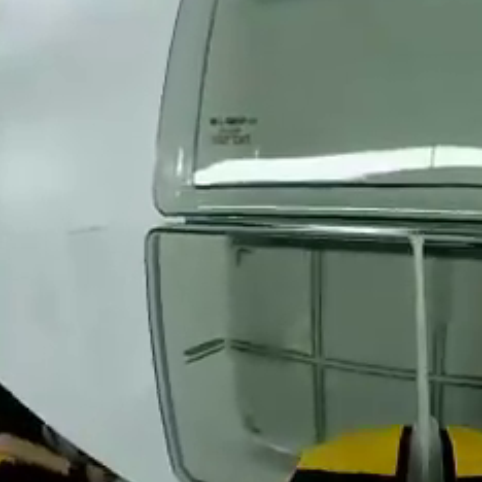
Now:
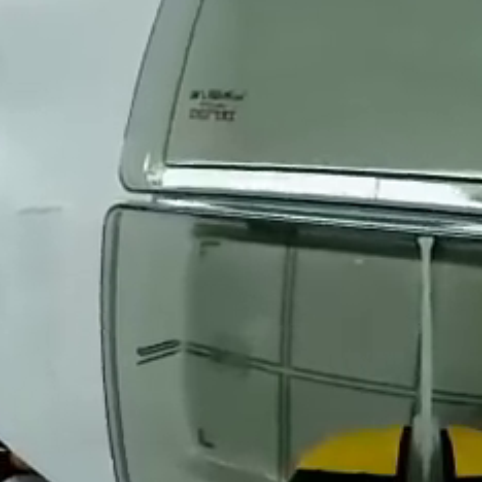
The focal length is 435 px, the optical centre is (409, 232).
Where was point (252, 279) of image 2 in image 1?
[284, 280]
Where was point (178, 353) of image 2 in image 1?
[222, 350]
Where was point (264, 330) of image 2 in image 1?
[298, 325]
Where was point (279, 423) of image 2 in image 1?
[315, 408]
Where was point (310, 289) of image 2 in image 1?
[336, 286]
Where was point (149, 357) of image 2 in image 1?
[196, 356]
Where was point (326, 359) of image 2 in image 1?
[353, 349]
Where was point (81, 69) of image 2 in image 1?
[112, 95]
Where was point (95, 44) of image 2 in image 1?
[123, 71]
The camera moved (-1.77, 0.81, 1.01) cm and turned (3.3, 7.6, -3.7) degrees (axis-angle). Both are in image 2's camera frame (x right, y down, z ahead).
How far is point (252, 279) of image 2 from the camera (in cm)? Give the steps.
Same point in image 1: (284, 280)
Lens distortion: too large to triangulate
Estimated depth ≈ 16.3 cm
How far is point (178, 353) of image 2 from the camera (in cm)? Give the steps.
Same point in image 1: (222, 350)
Lens distortion: too large to triangulate
Estimated depth ≈ 16.3 cm
